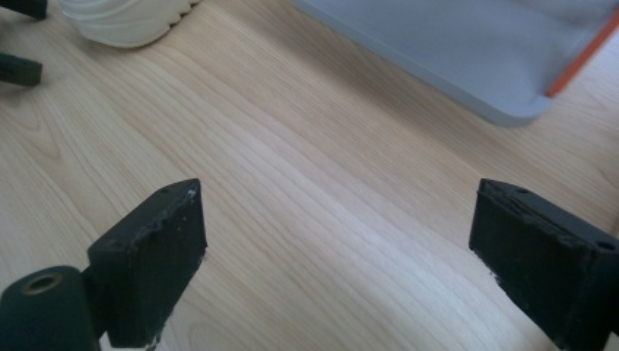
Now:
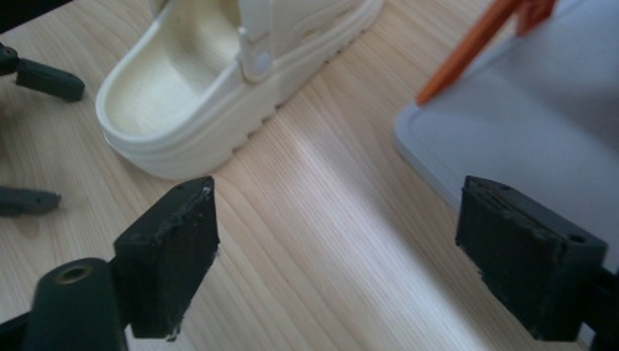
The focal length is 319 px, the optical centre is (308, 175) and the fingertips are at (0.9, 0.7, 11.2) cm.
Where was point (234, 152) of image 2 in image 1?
[171, 27]
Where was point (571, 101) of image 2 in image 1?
out of view
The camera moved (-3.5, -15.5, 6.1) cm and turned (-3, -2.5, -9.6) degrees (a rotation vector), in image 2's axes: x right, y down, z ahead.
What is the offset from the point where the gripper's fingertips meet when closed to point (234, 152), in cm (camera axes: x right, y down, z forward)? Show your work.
Match in image 1: (171, 27)
Lens distortion: small
With the camera's turn undone = (171, 27) rotated by (3, 2.5, 9.6) degrees = (212, -11)
Disparity in y = -11 − 152 = -163 px
Pixels from centre = -11 − 175 = -186 px
Depth = (focal length × move down − pixels from centre × move ahead) / disparity = (319 × (-15.5) − (-186) × 6.1) / (-163) = (-4944.5 − (-1134.6)) / (-163) = -3809.9 / (-163) = 23.4 cm
Right of the camera = (x − centre x) × depth / focal length = (234 − 308) × 23.4 / 319 = -5.4 cm
Down from the camera = (y − centre y) × depth / focal length = (152 − 175) × 23.4 / 319 = -1.7 cm
From the fingertips = (right, down, depth) − fingertips = (-5.4, -1.7, 23.4) − (0.9, 0.7, 11.2) = (-6.3, -2.4, 12.2) cm
Between the fingers? no
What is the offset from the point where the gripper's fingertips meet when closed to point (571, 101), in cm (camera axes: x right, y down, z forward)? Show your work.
Match in image 1: out of view, so can't triangulate
Depth ≈ 22.3 cm
Right of the camera ≈ 18.6 cm
Down from the camera ≈ -5.2 cm
From the fingertips = (right, down, depth) − fingertips = (18.6, -5.2, 22.3) − (0.9, 0.7, 11.2) = (17.7, -5.9, 11.1) cm
Between the fingers? no
